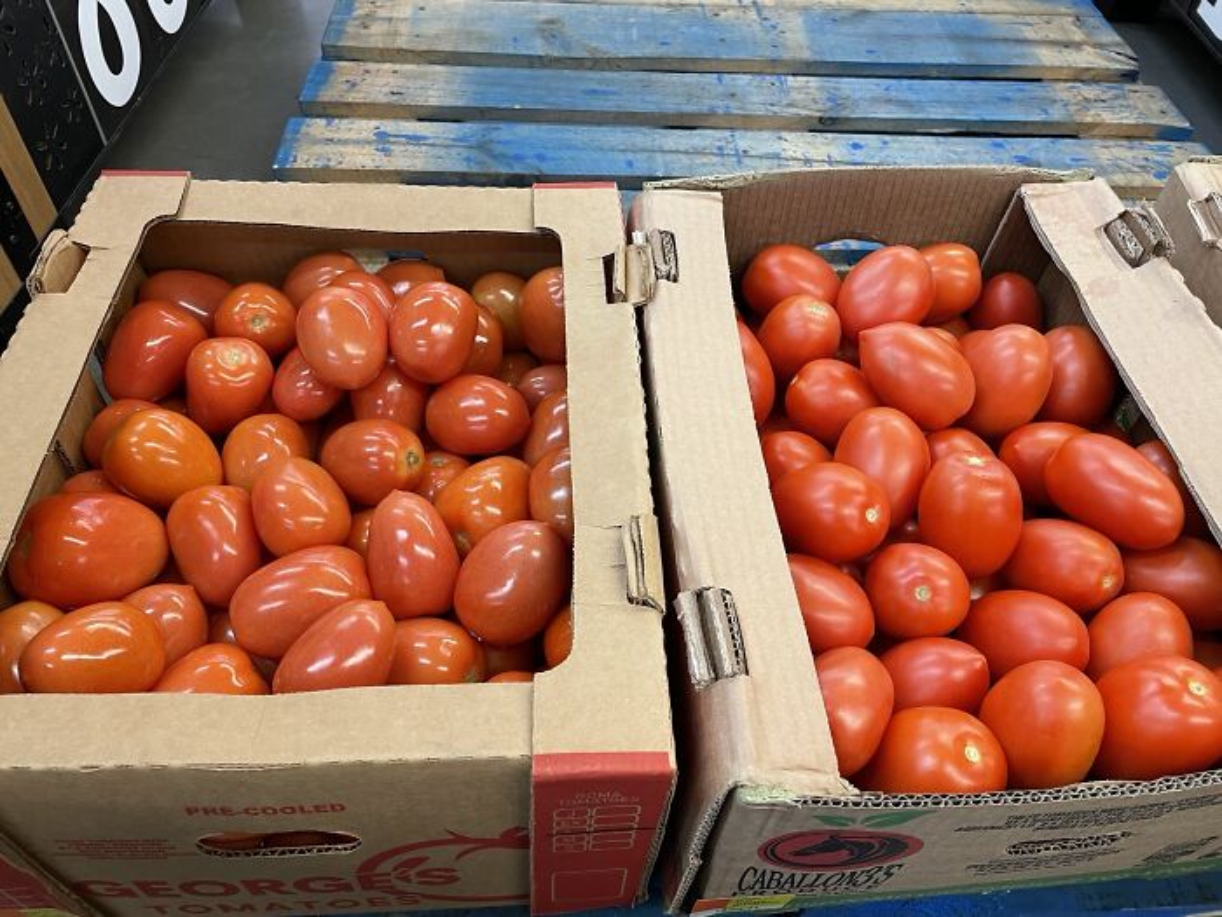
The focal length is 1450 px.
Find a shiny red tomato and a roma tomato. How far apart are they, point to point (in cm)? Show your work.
Shiny red tomato: at (86, 549), depth ≈ 78.4 cm
Roma tomato: at (936, 755), depth ≈ 74.3 cm
Difference in the image plane ≈ 46.3 cm
Depth difference = 78.4 − 74.3 = 4.1 cm
Straight-line distance = √(difference in the image plane² + depth difference²) = √(46.3² + 4.1²) = 46.5 cm
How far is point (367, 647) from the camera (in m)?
0.735
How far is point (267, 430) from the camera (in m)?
0.878
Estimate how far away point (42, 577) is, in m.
0.782
